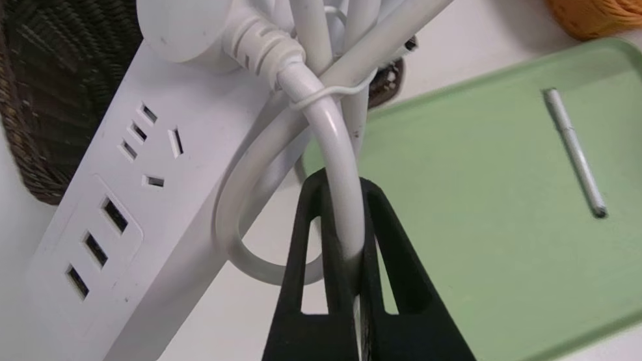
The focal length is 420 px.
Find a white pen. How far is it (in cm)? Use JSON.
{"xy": [551, 93], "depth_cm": 42.5}
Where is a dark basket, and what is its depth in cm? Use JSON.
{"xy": [62, 36], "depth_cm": 37.2}
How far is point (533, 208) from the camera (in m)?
0.398
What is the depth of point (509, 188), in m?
0.403
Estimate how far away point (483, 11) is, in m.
0.463
